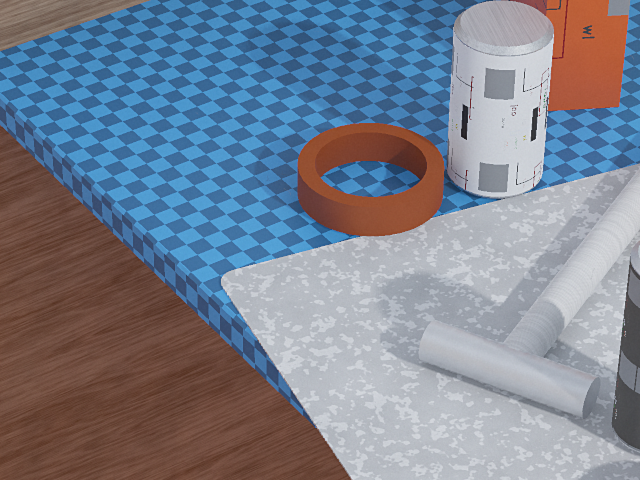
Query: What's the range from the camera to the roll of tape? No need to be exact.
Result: Approximately 5 feet
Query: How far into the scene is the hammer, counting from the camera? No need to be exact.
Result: Approximately 5 feet
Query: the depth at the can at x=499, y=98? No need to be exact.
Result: Approximately 5 feet
